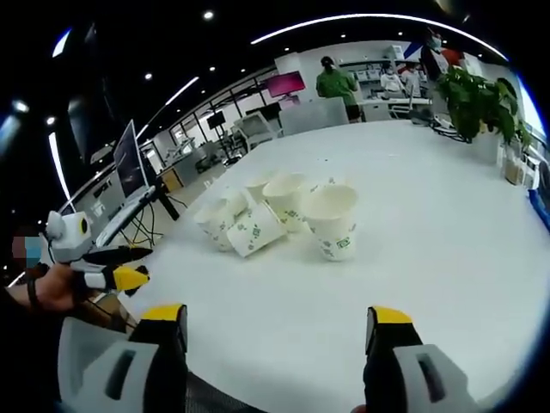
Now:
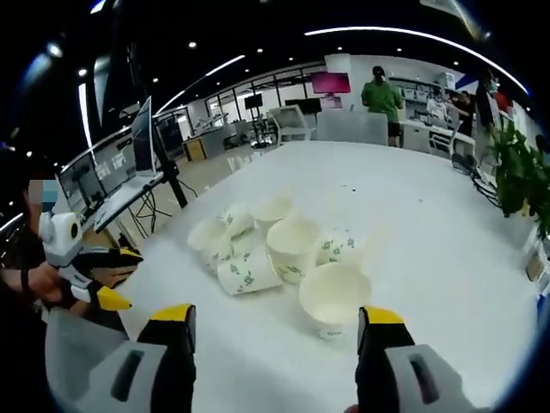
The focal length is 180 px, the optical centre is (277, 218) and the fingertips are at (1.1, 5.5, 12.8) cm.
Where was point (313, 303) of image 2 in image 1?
[319, 218]
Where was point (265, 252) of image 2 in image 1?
[265, 205]
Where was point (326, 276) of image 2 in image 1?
[325, 193]
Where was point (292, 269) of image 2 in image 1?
[290, 214]
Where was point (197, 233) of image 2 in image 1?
[200, 214]
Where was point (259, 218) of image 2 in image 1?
[252, 186]
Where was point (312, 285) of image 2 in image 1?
[314, 204]
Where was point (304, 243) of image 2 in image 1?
[295, 187]
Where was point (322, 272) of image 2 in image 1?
[320, 191]
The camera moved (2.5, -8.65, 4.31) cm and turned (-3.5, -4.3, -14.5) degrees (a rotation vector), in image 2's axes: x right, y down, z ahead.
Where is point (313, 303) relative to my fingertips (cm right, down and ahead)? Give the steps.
Match in image 1: (319, 218)
Lens distortion: too large to triangulate
Estimated depth: about 16.9 cm
Right of the camera: about 3.8 cm
Down from the camera: about 8.8 cm
From the fingertips = (right, down, depth) - fingertips = (3.8, 8.8, 16.9) - (1.1, 5.5, 12.8) = (2.7, 3.3, 4.1) cm
Between the fingers? no
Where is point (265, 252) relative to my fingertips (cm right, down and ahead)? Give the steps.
Match in image 1: (265, 205)
Lens distortion: small
Without the rotation = (265, 205) rotated by (3.5, 4.3, 14.5) degrees = (283, 193)
Disparity in y = 193 - 252 = -59 px
Pixels from centre = 193 - 218 = -25 px
Depth = (focal length * move down - pixels from centre * move ahead) / disparity = (180 * (-8.65) - (-25) * 4.31) / (-59) = (-1557 - (-107.75)) / (-59) = -1449.25 / (-59) = 24.6 cm
Right of the camera = (x - centre x) * depth / focal length = (265 - 277) * 24.6 / 180 = -1.6 cm
Down from the camera = (y - centre y) * depth / focal length = (252 - 218) * 24.6 / 180 = 4.6 cm
From the fingertips = (right, down, depth) - fingertips = (-1.6, 4.6, 24.6) - (1.1, 5.5, 12.8) = (-2.7, -0.9, 11.8) cm
Between the fingers? no
